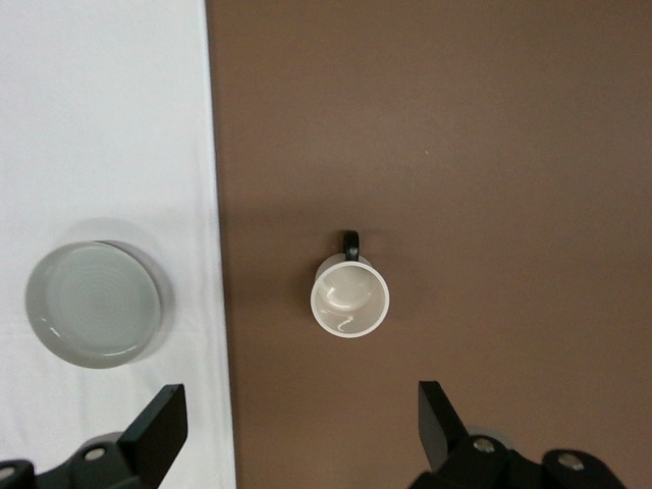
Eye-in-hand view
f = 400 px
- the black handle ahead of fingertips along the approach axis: 14.1 inches.
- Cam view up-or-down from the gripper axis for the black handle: Up.
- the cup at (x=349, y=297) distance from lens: 22.0 inches.
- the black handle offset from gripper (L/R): Right by 1.8 inches.
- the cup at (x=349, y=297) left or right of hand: Right.
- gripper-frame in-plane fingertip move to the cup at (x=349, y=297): Right by 1.8 inches / down by 2.3 inches.
